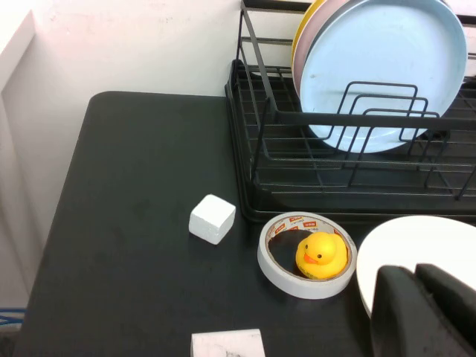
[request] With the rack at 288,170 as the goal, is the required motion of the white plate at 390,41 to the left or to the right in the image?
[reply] Left.
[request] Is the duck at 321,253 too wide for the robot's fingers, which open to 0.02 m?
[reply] Yes.
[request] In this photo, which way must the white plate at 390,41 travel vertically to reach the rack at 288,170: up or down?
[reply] Down.
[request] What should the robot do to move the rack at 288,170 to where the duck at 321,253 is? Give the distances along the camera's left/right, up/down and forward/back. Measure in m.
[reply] Right: 0.016 m, down: 0.081 m, back: 0.128 m.
